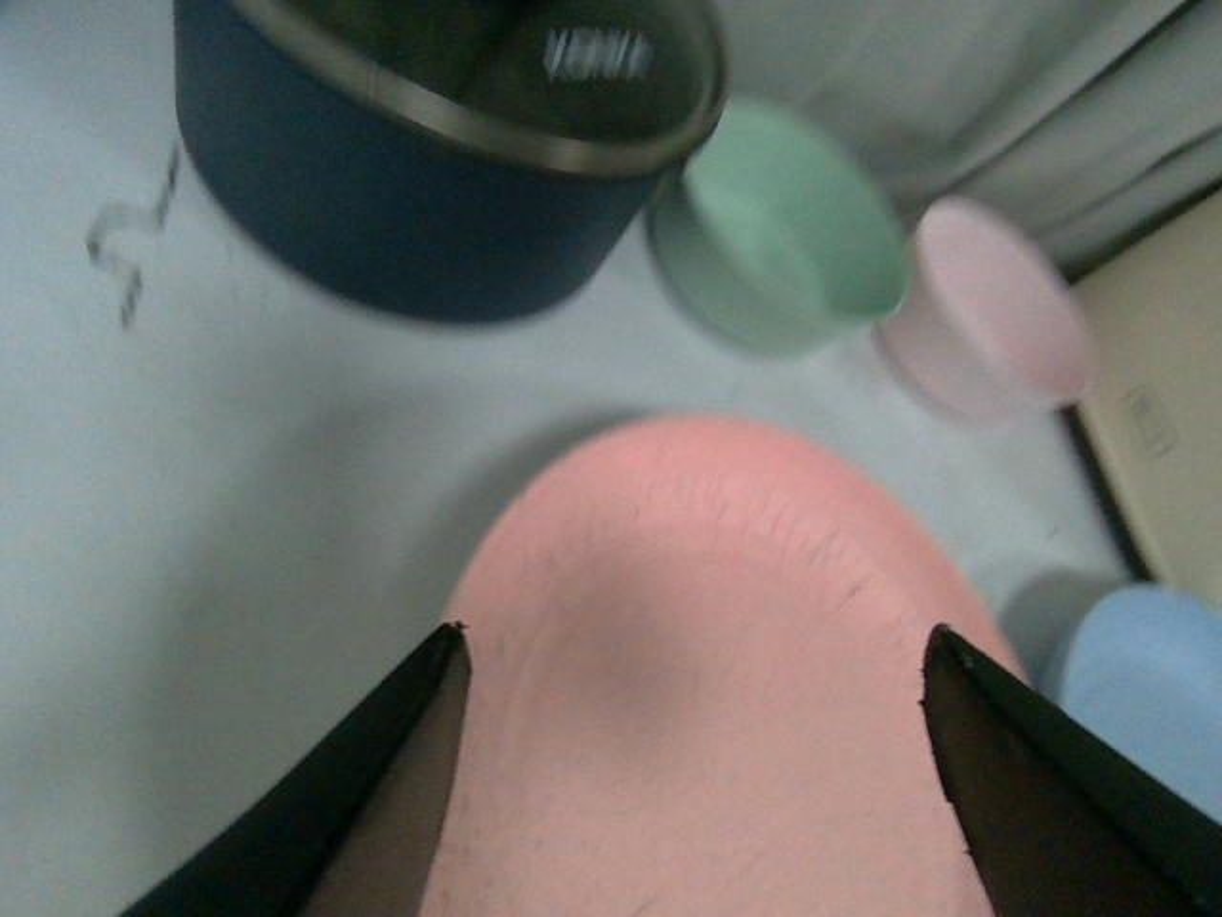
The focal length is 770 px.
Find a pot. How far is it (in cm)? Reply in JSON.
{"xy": [430, 172], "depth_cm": 19.2}
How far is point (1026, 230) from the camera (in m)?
0.44
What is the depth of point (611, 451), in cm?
22.6
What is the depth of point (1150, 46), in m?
0.34
